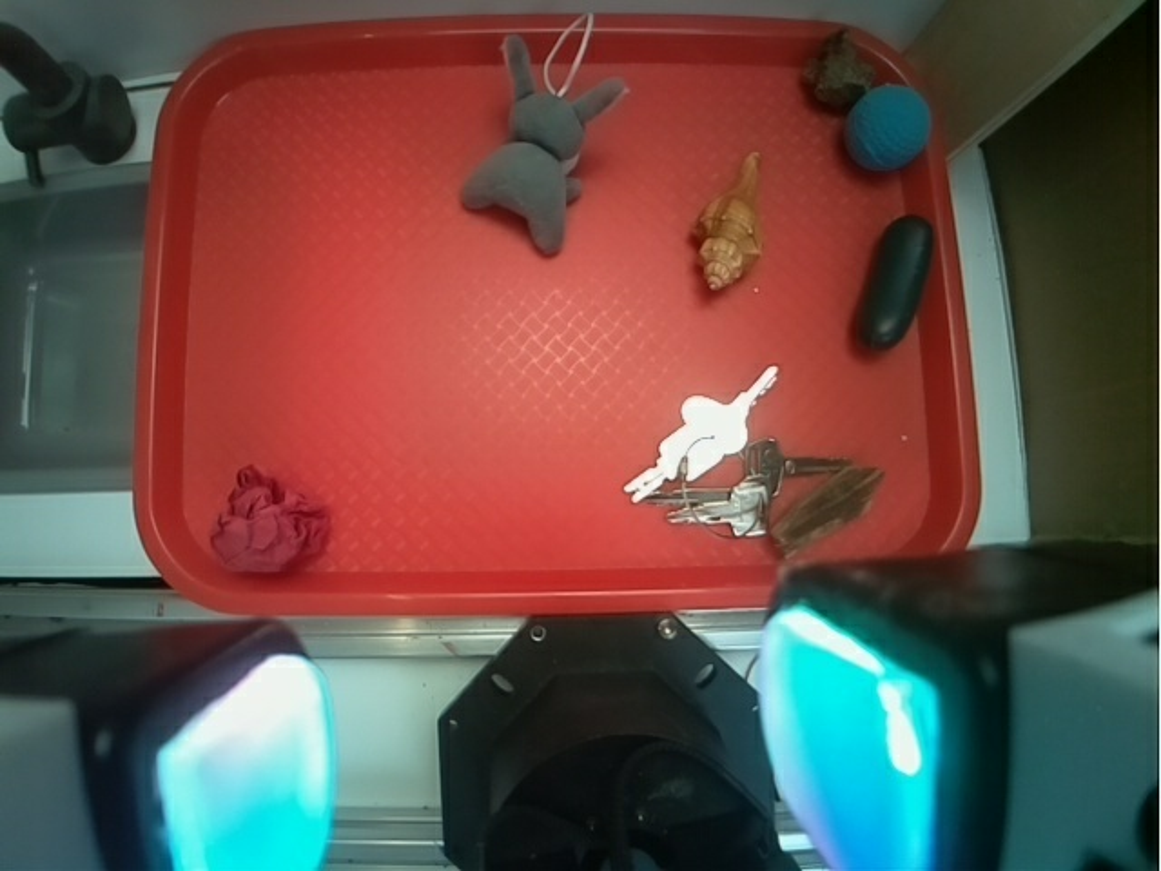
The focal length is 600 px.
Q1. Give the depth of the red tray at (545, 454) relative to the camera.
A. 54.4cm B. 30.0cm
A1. B

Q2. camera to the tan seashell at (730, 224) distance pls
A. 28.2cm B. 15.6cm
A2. A

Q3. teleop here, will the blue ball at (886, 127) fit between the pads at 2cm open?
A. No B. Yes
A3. A

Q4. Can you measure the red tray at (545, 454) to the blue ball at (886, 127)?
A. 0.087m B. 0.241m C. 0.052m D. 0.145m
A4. B

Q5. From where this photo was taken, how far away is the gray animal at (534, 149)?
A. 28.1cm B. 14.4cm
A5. A

